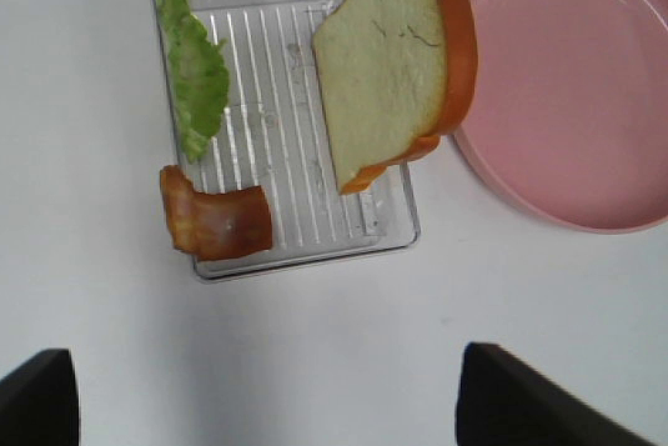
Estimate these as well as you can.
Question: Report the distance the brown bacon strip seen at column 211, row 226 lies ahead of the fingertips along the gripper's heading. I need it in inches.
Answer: About 9.9 inches.

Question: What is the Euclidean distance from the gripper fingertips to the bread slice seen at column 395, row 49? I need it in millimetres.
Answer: About 242 millimetres.

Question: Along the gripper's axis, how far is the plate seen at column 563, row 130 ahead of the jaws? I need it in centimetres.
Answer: About 32.1 centimetres.

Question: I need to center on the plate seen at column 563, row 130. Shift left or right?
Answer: Right.

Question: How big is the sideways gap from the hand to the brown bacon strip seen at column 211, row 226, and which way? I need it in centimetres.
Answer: Left by 3.0 centimetres.

